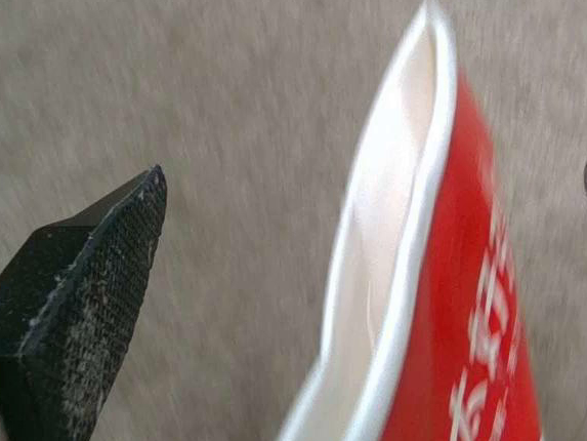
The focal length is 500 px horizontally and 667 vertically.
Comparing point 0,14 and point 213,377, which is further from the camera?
point 0,14

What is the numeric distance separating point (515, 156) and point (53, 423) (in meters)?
0.208

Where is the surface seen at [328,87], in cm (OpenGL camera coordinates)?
(1.8, 5.2, -25.3)

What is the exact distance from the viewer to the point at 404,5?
270 millimetres

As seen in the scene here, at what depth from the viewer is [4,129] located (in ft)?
0.823

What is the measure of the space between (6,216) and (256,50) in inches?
5.18

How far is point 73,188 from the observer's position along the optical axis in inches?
9.35

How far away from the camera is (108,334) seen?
9.9 centimetres

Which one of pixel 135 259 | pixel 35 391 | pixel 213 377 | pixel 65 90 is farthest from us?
pixel 65 90

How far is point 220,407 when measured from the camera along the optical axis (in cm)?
19.8

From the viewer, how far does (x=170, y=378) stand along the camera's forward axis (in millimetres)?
203

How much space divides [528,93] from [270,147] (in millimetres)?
131

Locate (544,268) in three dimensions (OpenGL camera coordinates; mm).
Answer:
(107, -15, -206)

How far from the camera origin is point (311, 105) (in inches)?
9.85

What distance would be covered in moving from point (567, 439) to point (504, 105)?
11.8 cm

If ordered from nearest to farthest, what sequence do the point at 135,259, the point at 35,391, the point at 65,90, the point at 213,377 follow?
1. the point at 35,391
2. the point at 135,259
3. the point at 213,377
4. the point at 65,90

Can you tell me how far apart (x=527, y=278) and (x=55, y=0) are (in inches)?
10.60

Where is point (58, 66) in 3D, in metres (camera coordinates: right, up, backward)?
(-0.122, 0.061, -0.264)

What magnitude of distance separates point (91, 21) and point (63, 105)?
0.146 feet

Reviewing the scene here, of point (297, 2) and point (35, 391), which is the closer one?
point (35, 391)

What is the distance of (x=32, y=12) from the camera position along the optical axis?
279mm

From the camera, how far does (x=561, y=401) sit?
0.618 ft

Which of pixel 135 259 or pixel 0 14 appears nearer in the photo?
pixel 135 259
